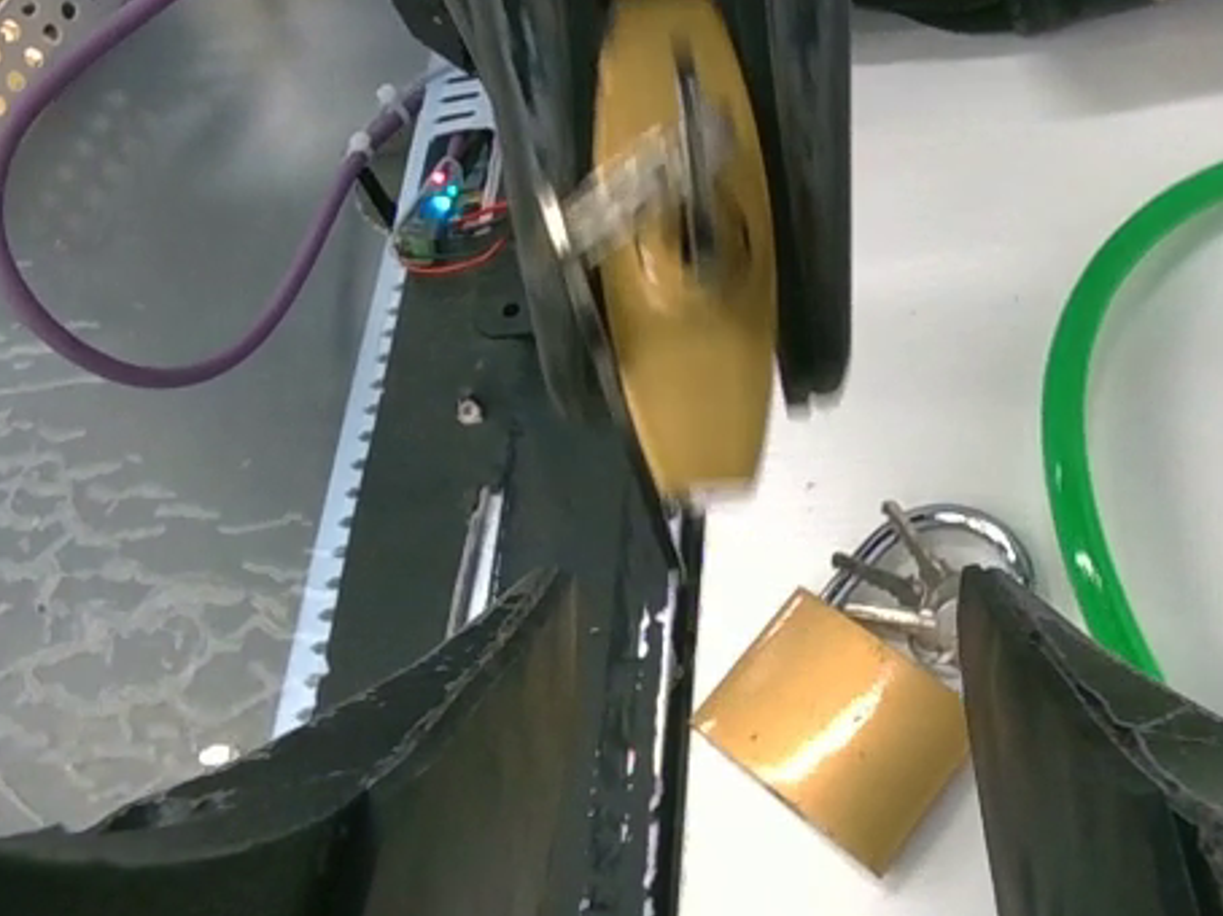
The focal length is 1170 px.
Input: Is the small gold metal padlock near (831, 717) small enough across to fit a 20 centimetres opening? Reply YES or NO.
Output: YES
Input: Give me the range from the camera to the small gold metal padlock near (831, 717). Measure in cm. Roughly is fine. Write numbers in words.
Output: Thirty-one centimetres
